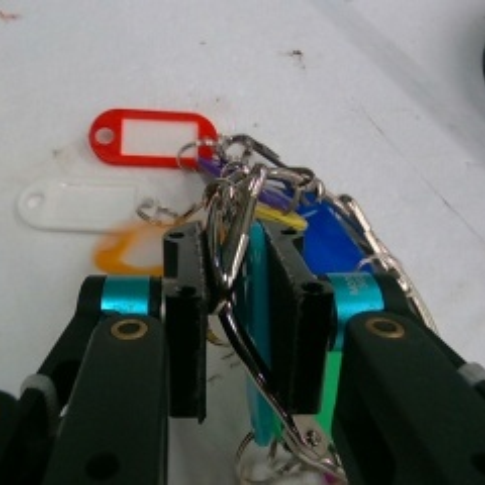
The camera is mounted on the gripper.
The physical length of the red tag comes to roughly 1.6 in.
